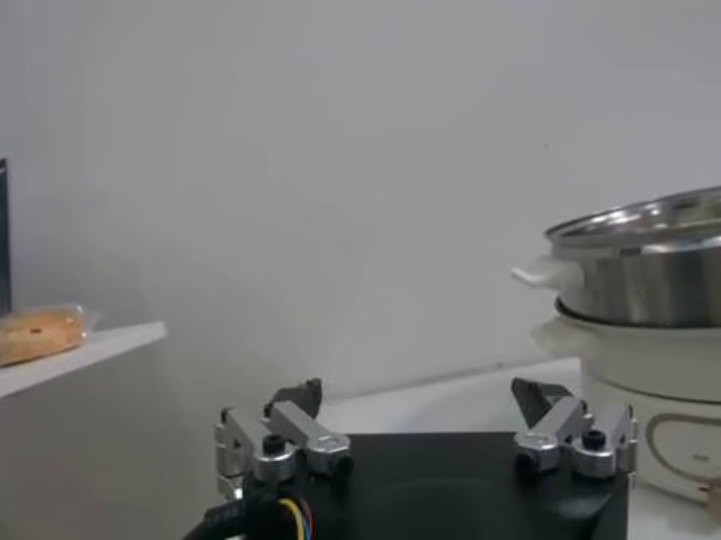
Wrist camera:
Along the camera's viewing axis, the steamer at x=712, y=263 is 31.0 centimeters out.
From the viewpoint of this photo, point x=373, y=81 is 77.0 centimeters away.
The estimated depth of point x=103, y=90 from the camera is 86.8 centimeters.
